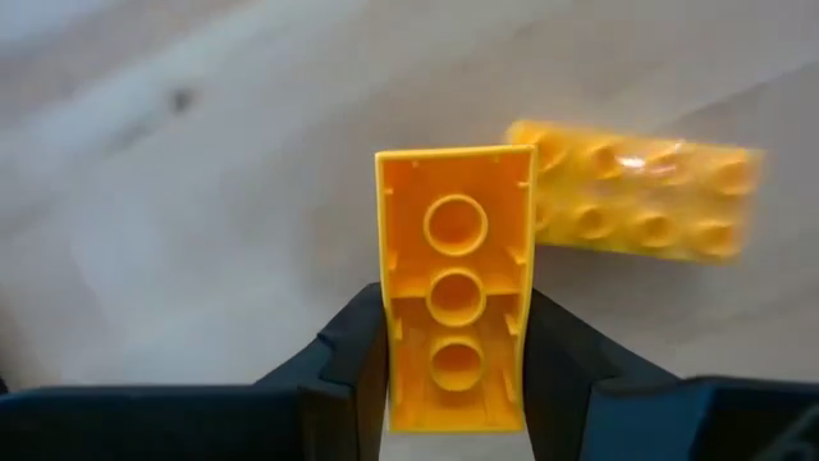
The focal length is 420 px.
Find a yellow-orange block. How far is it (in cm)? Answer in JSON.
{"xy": [456, 192], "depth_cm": 8.4}
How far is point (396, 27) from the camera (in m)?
0.129
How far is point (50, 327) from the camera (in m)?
0.154
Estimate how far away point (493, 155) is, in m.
0.082
